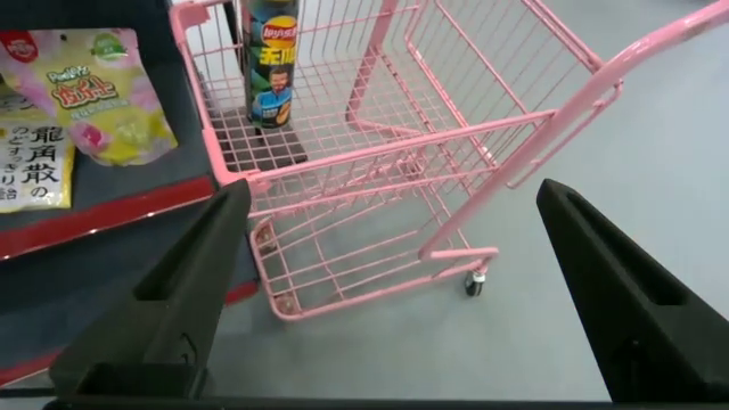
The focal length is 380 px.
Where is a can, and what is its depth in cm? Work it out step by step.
Location: (264, 75)
Edge pixels: (244, 64), (294, 64)
Span in the image = 294 − 244 = 50 px
Physical span ≈ 6.1 cm
Depth = focal length × physical span / span in the image = 380 × 6.1 / 50 = 46.4 cm
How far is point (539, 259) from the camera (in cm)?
122.2
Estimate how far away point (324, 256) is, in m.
1.103
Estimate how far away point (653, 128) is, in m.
1.577
